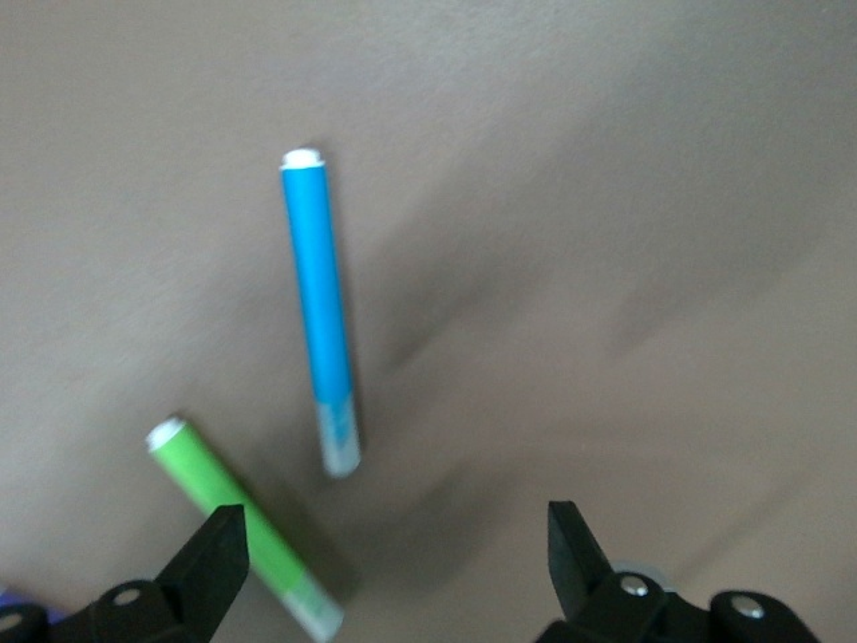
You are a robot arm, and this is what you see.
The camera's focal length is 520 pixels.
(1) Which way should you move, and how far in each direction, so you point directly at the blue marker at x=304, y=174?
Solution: 3.4 cm to the left and 11.0 cm up
